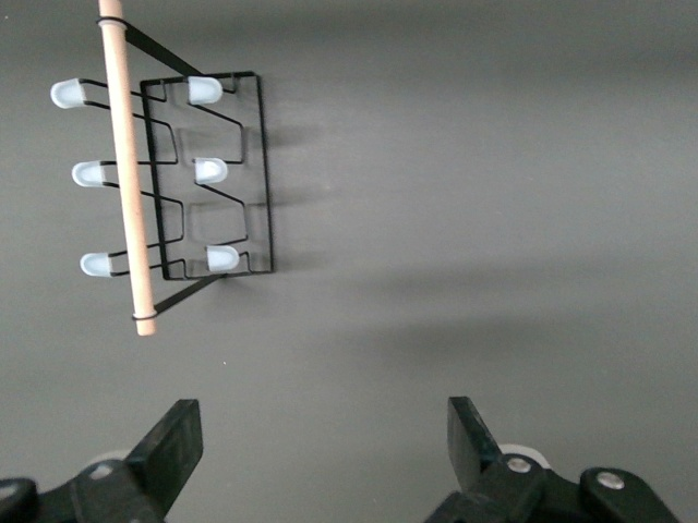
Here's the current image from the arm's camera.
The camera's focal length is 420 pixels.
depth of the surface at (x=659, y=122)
47 centimeters

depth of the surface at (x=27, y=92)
48 centimeters

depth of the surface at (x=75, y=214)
50 centimeters

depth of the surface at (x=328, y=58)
47 centimeters

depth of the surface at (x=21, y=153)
49 centimeters

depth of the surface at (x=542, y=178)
48 centimeters

